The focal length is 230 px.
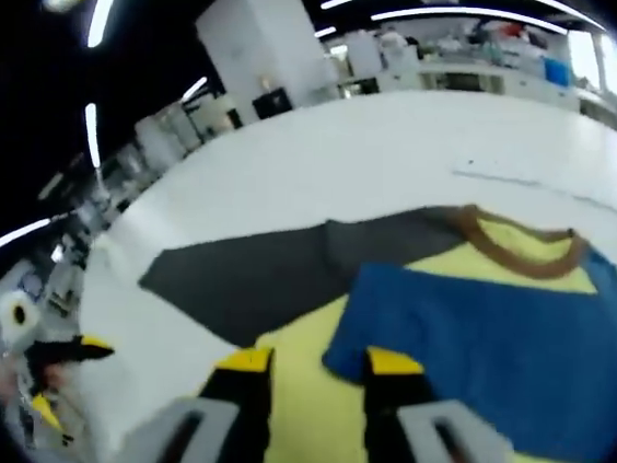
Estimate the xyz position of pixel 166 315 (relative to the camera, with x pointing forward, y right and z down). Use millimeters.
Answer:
(228, -174, 101)

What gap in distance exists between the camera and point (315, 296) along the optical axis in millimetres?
178

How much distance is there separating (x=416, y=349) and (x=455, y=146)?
314mm

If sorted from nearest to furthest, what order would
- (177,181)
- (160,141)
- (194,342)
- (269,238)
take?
(194,342) → (269,238) → (177,181) → (160,141)

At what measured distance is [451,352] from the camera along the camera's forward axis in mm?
103

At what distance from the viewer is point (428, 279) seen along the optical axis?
0.148m

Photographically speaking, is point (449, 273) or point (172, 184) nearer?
point (449, 273)

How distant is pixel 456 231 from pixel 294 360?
0.166 meters

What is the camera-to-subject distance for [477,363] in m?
0.090

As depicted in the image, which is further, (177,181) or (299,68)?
(299,68)

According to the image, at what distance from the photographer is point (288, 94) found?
7.185ft

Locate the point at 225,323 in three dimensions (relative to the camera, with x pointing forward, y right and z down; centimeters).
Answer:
(18.9, -7.6, 8.3)

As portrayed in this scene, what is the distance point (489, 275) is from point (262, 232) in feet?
0.814

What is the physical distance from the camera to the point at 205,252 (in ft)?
0.981

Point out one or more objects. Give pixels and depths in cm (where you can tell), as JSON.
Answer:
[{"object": "brown collar", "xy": [522, 249]}, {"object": "yellow cloth", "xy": [300, 419], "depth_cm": 10.4}]

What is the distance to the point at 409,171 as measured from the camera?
27.4 cm

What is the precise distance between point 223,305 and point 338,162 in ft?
0.909

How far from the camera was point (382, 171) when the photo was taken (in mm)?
296
